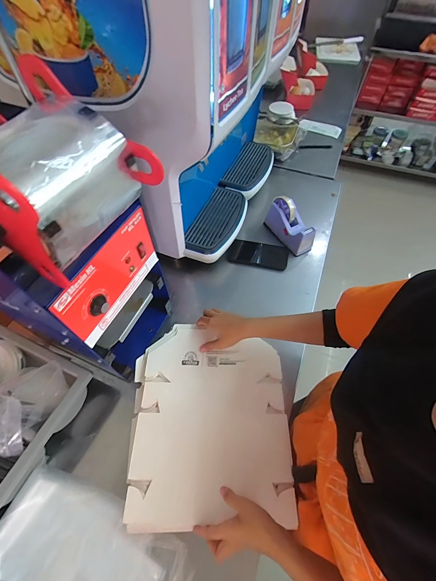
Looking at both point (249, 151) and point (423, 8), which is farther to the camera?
point (423, 8)

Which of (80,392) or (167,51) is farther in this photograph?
(80,392)

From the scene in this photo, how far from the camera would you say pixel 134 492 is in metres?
0.463

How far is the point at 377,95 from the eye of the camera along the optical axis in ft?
6.748

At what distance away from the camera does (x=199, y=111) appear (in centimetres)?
38.1

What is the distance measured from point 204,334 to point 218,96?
446 mm

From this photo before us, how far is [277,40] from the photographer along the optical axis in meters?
0.559

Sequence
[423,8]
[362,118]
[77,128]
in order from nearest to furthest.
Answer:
[77,128] → [423,8] → [362,118]

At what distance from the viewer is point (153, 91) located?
37.4cm

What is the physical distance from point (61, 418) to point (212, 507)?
1.050 feet

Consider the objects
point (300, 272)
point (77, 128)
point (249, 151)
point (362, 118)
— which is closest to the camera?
point (77, 128)

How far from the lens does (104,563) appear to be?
17.00 inches

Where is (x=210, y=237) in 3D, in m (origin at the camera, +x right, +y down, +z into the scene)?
(-0.021, -0.141, 0.705)

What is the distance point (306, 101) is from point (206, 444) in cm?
141.3

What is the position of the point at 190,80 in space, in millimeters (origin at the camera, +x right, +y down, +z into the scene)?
(-36, -273, 347)

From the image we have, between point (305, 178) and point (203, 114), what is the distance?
2.359 feet

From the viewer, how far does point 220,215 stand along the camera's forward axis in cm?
75.3

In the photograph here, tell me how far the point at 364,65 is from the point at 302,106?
3.924 feet

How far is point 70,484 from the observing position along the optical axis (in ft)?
1.581

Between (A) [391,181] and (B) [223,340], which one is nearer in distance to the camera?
(B) [223,340]

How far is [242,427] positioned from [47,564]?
37.5 centimetres

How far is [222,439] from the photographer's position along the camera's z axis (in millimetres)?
521

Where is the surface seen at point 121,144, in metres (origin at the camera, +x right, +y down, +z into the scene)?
(-0.100, -0.151, 0.277)
